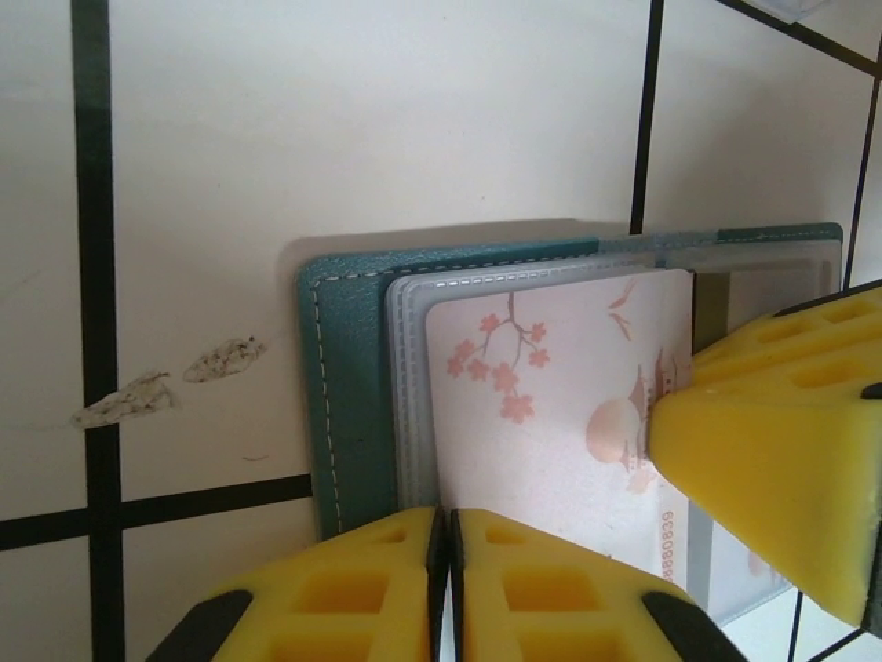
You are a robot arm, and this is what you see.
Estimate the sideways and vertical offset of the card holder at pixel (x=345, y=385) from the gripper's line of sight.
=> 1.6 centimeters to the left and 2.7 centimeters up
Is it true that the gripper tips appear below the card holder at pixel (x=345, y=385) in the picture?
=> yes
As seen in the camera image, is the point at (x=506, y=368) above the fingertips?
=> yes
